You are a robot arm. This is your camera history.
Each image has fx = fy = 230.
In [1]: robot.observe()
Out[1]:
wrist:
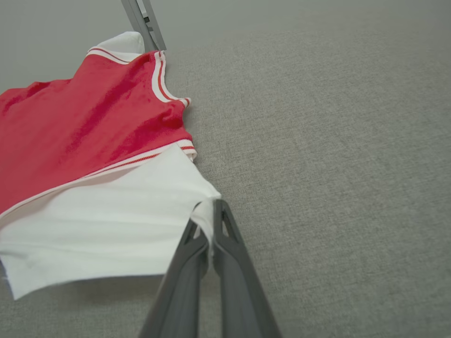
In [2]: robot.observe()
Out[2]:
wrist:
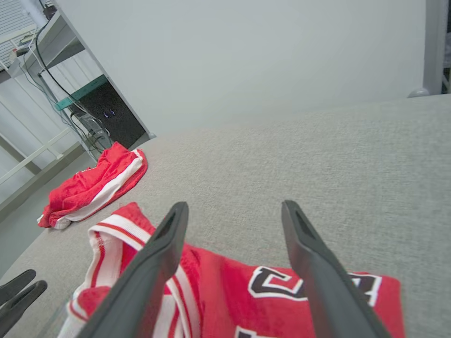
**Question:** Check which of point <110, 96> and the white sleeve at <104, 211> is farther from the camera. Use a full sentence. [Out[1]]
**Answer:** Between point <110, 96> and the white sleeve at <104, 211>, the one lying at greater depth is point <110, 96>.

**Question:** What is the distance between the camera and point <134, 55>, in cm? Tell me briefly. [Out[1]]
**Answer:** The camera sees point <134, 55> at a depth of 30.7 centimeters.

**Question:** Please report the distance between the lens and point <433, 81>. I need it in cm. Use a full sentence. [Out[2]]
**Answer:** The estimated depth of point <433, 81> from the camera is 46.3 centimeters.

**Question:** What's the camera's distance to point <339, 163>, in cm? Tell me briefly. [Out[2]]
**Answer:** Point <339, 163> is at a depth of 21.8 centimeters.

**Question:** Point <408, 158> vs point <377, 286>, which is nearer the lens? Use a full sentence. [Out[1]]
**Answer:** Out of point <408, 158> and point <377, 286>, closest to the camera is point <377, 286>.

